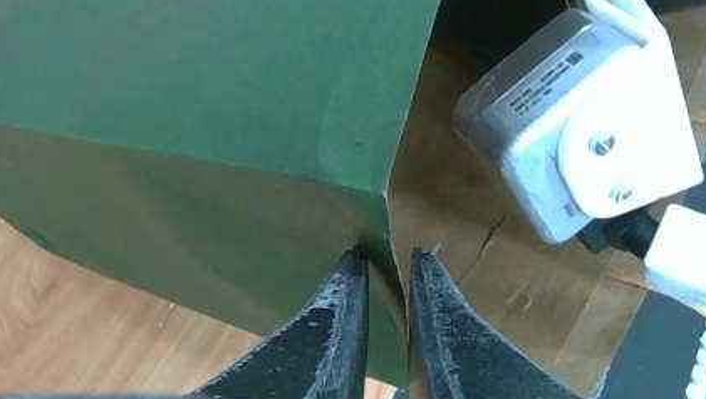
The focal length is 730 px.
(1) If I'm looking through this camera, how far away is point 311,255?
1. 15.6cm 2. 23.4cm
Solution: 1.
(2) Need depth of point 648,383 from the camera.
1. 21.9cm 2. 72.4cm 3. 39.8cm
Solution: 3.
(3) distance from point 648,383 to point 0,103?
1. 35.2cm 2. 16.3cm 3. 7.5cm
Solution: 1.
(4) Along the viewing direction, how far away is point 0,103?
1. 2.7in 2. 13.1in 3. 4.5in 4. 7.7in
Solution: 4.
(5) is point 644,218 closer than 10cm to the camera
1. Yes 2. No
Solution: 2.
